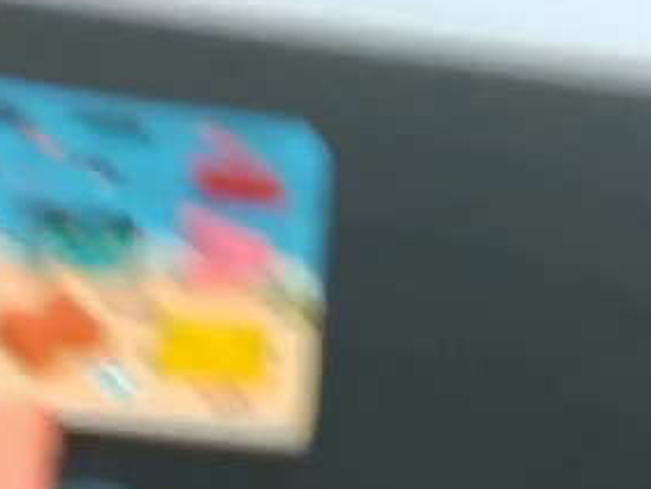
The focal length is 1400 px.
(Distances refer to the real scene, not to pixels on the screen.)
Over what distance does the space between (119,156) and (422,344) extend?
13.5 cm

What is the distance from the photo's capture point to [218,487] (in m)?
0.35

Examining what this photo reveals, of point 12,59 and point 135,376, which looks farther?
point 12,59

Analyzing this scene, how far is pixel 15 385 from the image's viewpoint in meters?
0.37

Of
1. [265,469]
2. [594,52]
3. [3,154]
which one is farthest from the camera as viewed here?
[594,52]

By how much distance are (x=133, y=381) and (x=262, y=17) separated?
0.29 m

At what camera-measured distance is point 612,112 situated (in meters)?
0.55

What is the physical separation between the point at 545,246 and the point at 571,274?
0.02 meters

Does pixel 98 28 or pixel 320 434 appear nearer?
pixel 320 434

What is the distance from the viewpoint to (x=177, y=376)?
382 millimetres

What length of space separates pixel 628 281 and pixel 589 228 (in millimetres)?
32

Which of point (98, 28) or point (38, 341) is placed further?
point (98, 28)

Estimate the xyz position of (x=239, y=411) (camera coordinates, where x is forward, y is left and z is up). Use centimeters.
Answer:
(37.5, 2.3, -4.5)

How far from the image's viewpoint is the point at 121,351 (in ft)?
1.27

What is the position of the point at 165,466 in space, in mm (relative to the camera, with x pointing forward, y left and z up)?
(350, 40, -56)

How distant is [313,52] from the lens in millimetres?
561

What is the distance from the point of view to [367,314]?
417 millimetres

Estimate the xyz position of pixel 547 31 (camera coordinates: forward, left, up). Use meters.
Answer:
(0.646, -0.103, 0.099)

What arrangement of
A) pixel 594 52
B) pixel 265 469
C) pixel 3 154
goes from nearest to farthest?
pixel 265 469 < pixel 3 154 < pixel 594 52

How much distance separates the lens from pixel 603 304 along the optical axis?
439mm

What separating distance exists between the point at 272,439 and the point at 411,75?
229 mm

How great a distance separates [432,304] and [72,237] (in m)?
0.11

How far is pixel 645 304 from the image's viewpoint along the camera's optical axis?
443mm
